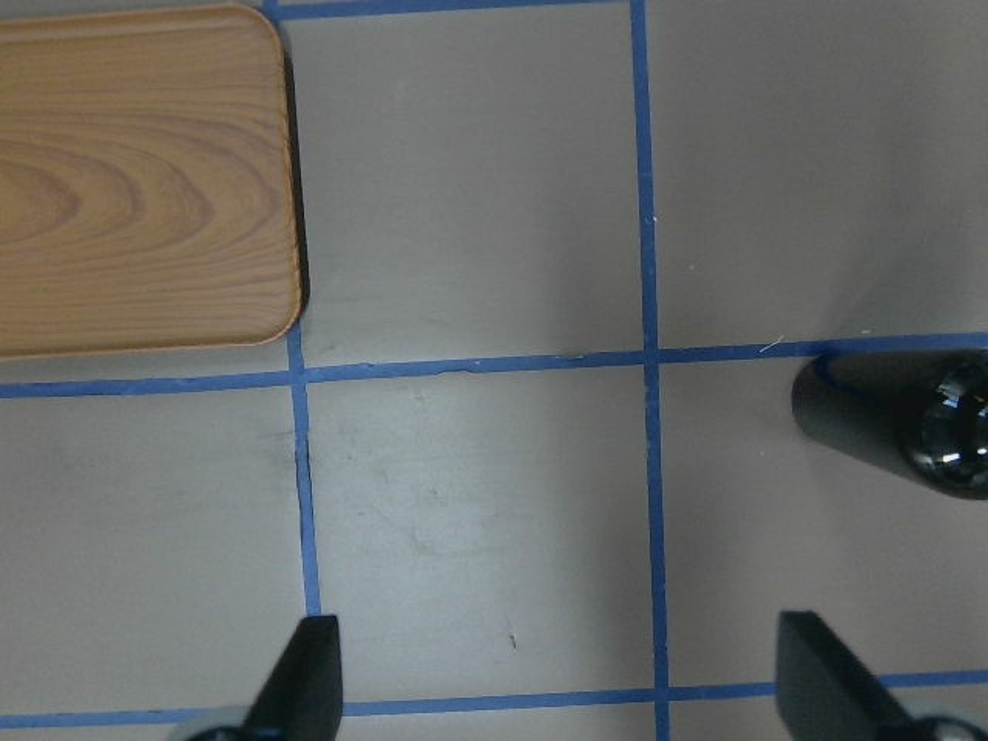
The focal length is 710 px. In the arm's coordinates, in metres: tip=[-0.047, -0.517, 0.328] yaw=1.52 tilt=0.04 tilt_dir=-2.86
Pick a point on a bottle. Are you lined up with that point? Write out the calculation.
Bottle: at (906, 412)
Going straight down, the gripper lands at: (523, 423)
Offset right in the picture ≈ 0.186 m
Offset up in the picture ≈ 0.022 m
Picture right, in the arm's axes = (cos(yaw), sin(yaw)) = (cos(1.52), sin(1.52)) = (0.051, 0.999)
Picture up, in the arm's axes = (-sin(yaw), cos(yaw)) = (-0.999, 0.051)
Move = offset right * picture right + offset up * picture up = 0.186 * (0.051, 0.999) + 0.022 * (-0.999, 0.051) = (-0.012, 0.187) m
Target = tip + move = (-0.047, -0.517) + (-0.012, 0.187) = (-0.059, -0.330) m
Length of the move = sqrt((-0.012)^2 + 0.187^2) = 0.187 m
Lined up (within 0.02 m)? 0.187 >= 0.02, so no
